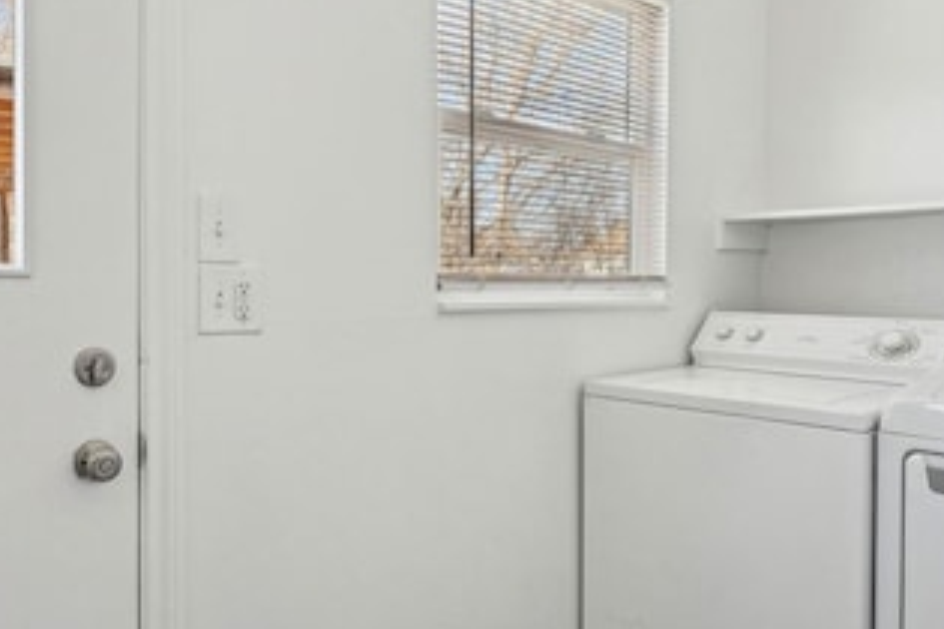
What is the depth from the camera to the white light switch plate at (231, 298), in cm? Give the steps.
Edges: (231, 262), (231, 334)
Physical span parallel to the image plane: about 13.6 cm
Apparent span = 334 - 262 = 72 px
Focal length: about 780 px
Depth = focal length * physical span / apparent span = 780 * 13.6 / 72 = 147.3 cm
